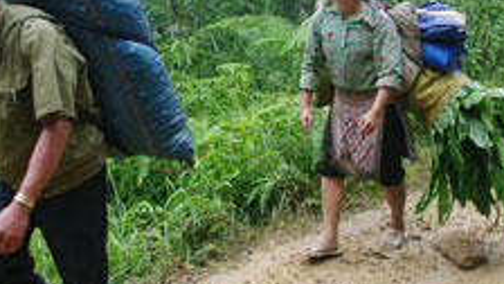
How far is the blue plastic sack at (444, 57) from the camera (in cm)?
409.0
